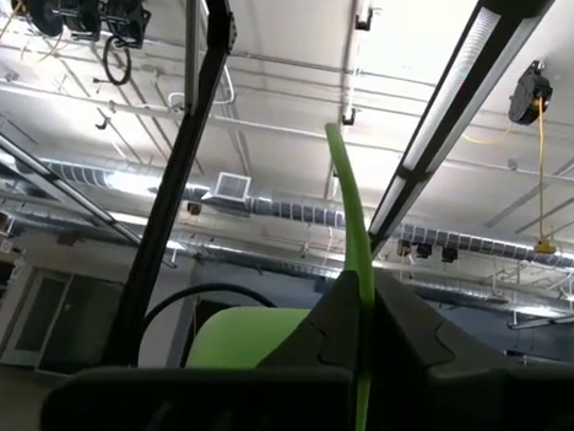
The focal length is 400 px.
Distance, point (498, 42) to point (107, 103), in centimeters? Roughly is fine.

311 cm

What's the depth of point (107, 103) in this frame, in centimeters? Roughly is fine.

343 cm from the camera.

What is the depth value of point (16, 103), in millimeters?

Maybe 3748 mm.

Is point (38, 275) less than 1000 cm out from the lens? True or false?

True

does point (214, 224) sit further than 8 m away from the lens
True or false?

False

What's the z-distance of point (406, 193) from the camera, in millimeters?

Somewhere near 2342 mm.

